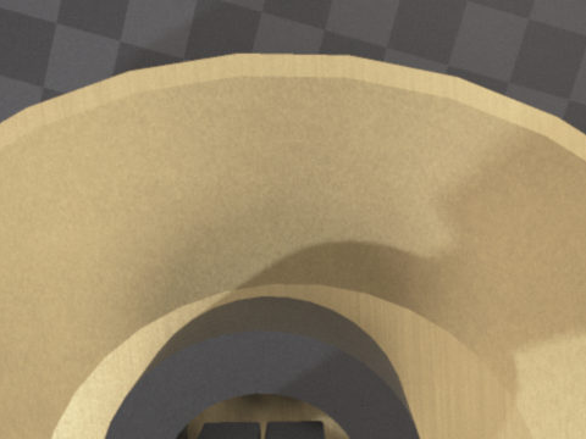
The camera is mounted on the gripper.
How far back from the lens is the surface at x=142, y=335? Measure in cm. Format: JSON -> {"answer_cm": 10.9}
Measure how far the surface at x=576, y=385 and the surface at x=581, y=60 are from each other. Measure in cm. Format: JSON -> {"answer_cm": 5.9}
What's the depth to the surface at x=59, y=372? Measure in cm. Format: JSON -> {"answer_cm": 10.8}
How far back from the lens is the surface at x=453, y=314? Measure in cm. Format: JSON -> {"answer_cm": 10.4}
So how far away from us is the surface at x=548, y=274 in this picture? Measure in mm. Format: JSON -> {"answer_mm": 94}
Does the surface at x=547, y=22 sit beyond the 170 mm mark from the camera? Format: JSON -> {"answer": false}
